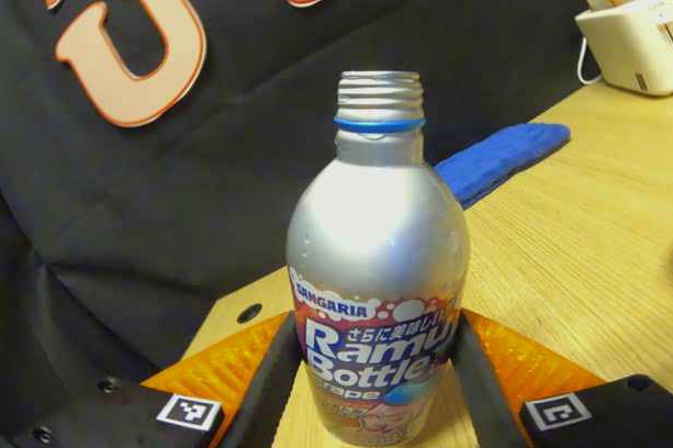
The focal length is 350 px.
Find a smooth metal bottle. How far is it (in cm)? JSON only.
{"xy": [380, 236], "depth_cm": 9.0}
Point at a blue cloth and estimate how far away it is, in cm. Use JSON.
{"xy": [516, 146], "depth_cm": 43.8}
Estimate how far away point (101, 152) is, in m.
0.458
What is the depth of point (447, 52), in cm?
48.8
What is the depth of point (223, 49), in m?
0.433
